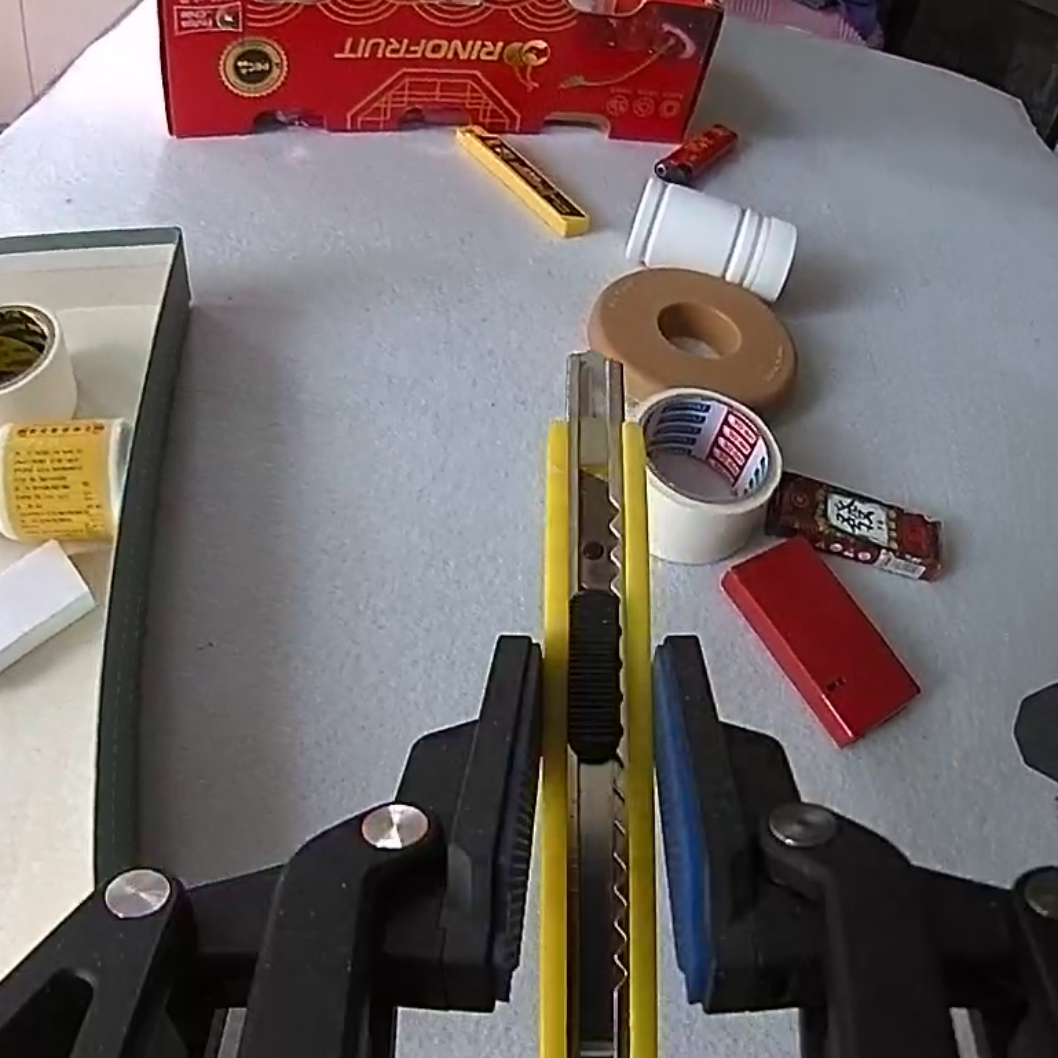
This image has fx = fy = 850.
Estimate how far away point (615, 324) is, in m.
0.32
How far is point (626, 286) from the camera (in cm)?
33.4
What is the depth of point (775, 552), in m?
0.27
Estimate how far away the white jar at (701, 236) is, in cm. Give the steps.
True span ≈ 6.8 cm
Opposite edges: (634, 217), (790, 263)
Span in pixels = √((790 − 634)² + (263 − 217)²) = 163 px
Distance = focal length × true span / span in pixels = 850 × 6.8 / 163 = 35.5 cm
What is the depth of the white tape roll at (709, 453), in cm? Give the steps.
True span ≈ 5.7 cm
Opposite edges: (704, 389), (721, 559)
Span in pixels = √((721 − 704)² + (559 − 389)²) = 171 px
Distance = focal length × true span / span in pixels = 850 × 5.7 / 171 = 28.3 cm
